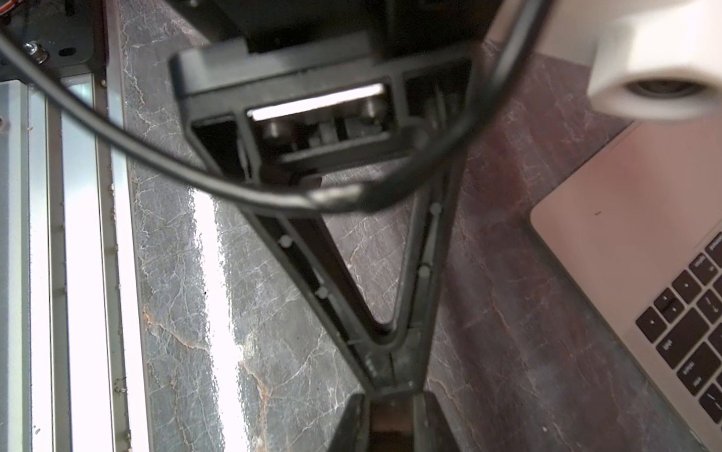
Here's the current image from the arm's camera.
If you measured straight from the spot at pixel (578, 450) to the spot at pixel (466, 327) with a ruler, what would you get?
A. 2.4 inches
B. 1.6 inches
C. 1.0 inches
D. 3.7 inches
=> D. 3.7 inches
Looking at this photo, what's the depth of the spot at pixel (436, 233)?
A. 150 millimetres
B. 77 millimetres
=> B. 77 millimetres
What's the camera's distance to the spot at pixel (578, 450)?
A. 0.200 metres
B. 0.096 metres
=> A. 0.200 metres
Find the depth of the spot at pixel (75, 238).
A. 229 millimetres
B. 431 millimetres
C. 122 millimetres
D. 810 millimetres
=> A. 229 millimetres
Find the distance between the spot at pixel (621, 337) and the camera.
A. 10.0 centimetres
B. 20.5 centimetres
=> B. 20.5 centimetres
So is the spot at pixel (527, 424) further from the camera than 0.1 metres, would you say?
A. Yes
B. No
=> A. Yes
